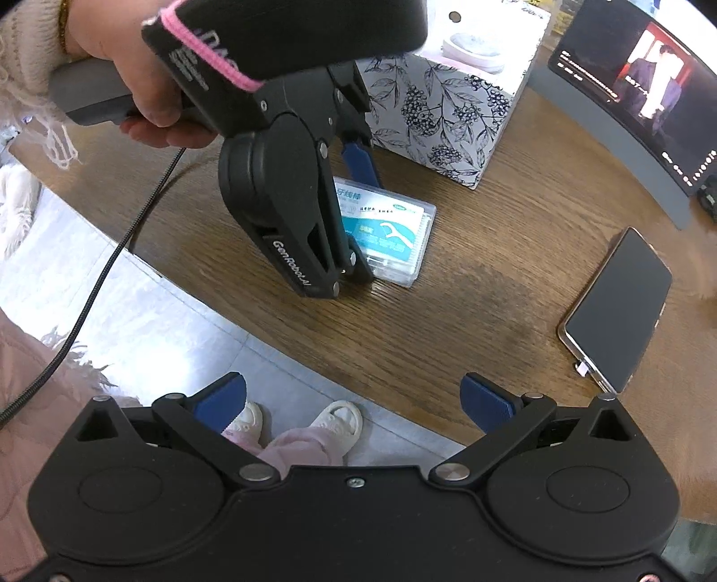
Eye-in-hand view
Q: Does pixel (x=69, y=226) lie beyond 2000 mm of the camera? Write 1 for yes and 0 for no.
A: 0
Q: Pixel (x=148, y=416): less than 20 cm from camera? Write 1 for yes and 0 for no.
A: 1
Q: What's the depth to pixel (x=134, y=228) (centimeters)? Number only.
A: 24.9
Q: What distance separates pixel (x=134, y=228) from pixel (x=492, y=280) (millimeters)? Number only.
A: 302
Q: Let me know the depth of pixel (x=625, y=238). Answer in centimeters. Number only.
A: 22.6
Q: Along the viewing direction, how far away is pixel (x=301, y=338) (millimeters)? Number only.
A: 214
